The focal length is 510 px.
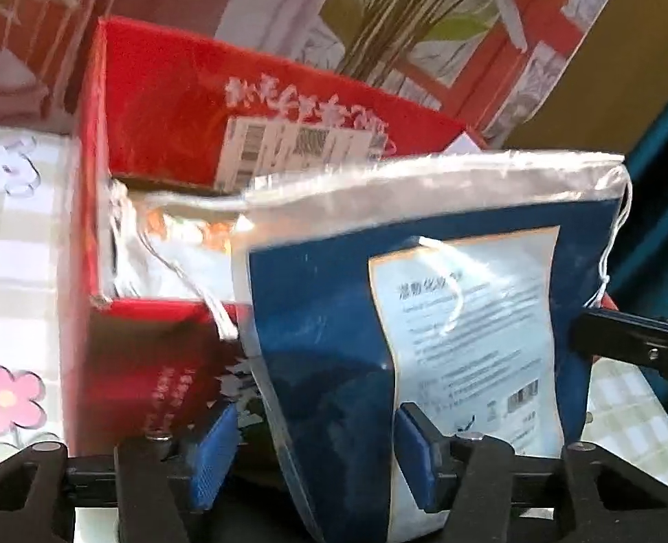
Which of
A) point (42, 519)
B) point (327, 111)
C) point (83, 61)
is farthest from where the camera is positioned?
point (83, 61)

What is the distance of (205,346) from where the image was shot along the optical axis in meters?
0.151

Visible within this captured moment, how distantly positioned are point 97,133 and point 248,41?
359 millimetres

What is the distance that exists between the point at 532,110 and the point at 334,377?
55.9 centimetres

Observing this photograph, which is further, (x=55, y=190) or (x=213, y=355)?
(x=55, y=190)

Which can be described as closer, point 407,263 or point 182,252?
point 407,263

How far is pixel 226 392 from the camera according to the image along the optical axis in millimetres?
173

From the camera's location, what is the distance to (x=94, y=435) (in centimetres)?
16.9

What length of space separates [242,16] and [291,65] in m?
0.179

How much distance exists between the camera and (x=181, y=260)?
0.968 ft

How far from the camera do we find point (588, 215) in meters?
0.186

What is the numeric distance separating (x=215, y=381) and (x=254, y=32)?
423 millimetres

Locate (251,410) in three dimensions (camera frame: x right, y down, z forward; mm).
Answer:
(-31, 52, 187)

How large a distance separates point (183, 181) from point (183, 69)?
8.9 centimetres

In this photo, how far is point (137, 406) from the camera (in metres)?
0.163

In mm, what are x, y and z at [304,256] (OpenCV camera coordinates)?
(-8, -4, 142)

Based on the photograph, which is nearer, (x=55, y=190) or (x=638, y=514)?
(x=638, y=514)

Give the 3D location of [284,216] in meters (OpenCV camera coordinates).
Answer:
(-0.014, -0.015, 0.141)

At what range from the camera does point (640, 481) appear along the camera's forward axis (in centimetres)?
7.3

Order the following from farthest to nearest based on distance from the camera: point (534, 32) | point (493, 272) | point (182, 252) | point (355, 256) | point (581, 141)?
point (581, 141)
point (534, 32)
point (182, 252)
point (493, 272)
point (355, 256)

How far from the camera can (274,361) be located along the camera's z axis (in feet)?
0.468

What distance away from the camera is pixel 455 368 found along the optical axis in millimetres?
171

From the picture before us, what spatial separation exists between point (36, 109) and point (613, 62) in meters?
0.743
